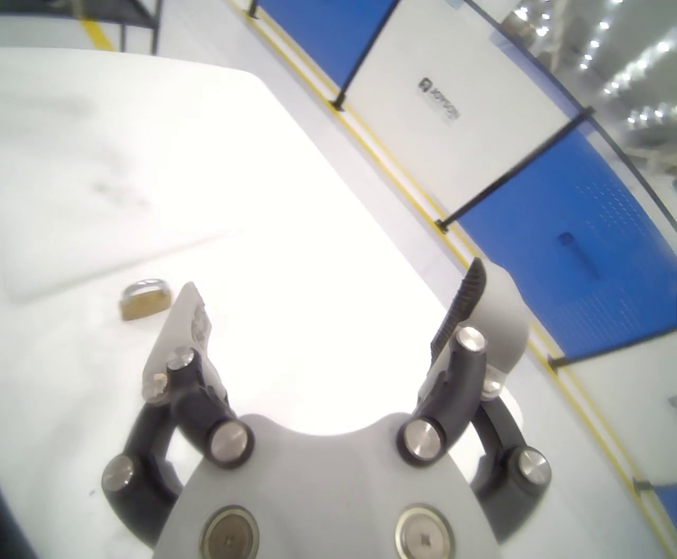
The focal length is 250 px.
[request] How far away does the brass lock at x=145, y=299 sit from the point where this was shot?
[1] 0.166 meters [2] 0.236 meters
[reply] [2] 0.236 meters
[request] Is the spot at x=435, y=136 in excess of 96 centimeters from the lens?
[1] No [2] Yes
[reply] [2] Yes
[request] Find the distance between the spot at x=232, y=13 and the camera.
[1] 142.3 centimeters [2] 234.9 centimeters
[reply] [2] 234.9 centimeters
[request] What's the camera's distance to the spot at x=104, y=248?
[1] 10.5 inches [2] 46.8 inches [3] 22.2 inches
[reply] [1] 10.5 inches
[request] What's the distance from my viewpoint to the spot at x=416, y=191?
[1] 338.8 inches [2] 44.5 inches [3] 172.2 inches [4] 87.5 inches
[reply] [4] 87.5 inches
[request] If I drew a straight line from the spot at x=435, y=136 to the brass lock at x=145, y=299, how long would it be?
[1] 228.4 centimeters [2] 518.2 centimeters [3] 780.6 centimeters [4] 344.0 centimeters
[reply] [1] 228.4 centimeters
